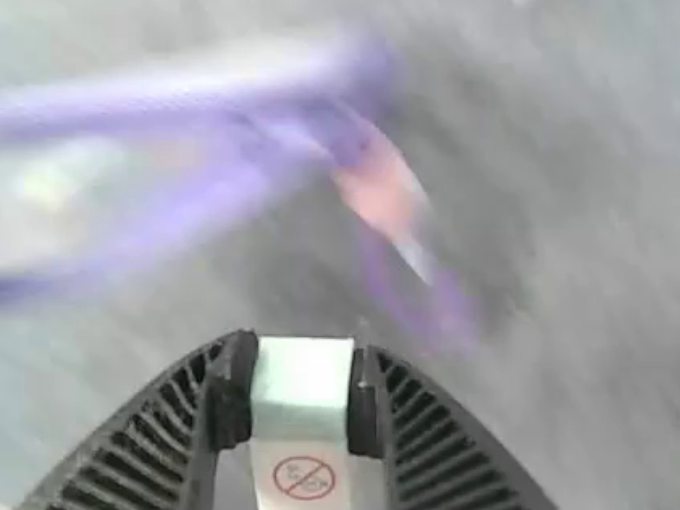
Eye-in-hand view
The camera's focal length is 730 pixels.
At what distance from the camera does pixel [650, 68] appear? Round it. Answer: From where the picture was taken, pixel [650, 68] is about 13 in away.
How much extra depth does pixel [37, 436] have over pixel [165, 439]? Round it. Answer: Along the optical axis, pixel [37, 436] is offset behind pixel [165, 439] by 10 in.
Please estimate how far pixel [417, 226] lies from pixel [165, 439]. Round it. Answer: Going straight from pixel [417, 226] to pixel [165, 439] covers 9 in.
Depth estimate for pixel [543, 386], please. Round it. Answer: From the viewpoint of this photo, pixel [543, 386] is 12 in away.
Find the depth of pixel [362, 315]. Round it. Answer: The range from the camera to pixel [362, 315] is 13 in.
